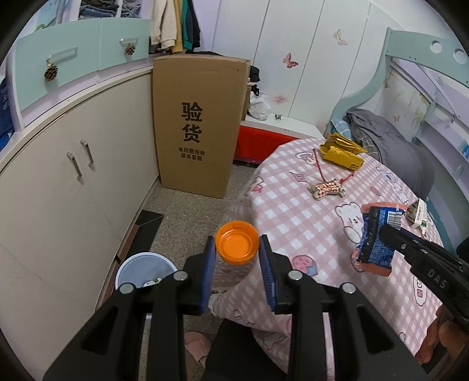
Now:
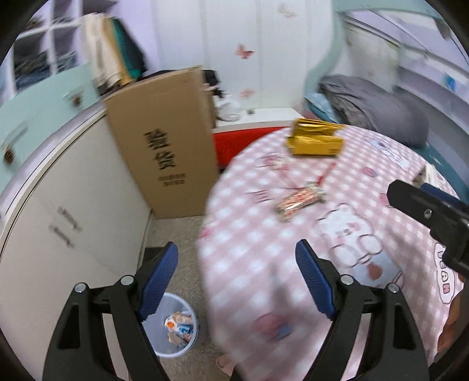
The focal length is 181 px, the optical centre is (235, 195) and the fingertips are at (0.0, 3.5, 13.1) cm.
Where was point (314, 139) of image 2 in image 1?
[343, 152]
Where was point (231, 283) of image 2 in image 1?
[275, 228]
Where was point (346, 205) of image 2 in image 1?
[356, 204]
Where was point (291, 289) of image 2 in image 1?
[317, 243]
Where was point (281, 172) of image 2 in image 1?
[314, 167]
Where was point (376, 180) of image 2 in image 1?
[379, 198]
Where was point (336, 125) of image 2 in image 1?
[361, 149]
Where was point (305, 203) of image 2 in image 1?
[331, 191]
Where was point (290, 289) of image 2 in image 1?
[317, 243]
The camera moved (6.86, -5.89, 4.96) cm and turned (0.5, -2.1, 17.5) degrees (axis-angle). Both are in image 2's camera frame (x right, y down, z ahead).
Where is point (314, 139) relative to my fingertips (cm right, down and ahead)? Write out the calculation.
In image 1: (343, 152)
Lens distortion: too large to triangulate
Depth ≈ 25.3 cm
Right of the camera ≈ 12.3 cm
Down from the camera ≈ -8.8 cm
Offset = (right, down, depth) − fingertips = (12.3, -8.8, 25.3) − (0.0, 3.5, 13.1) = (12.3, -12.3, 12.2) cm
Between the fingers? no
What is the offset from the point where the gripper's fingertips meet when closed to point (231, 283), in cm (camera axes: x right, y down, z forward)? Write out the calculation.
In image 1: (275, 228)
Lens distortion: too large to triangulate
Depth ≈ 15.2 cm
Right of the camera ≈ -0.4 cm
Down from the camera ≈ 8.1 cm
Offset = (right, down, depth) − fingertips = (-0.4, 8.1, 15.2) − (0.0, 3.5, 13.1) = (-0.4, 4.6, 2.1) cm
Between the fingers? no
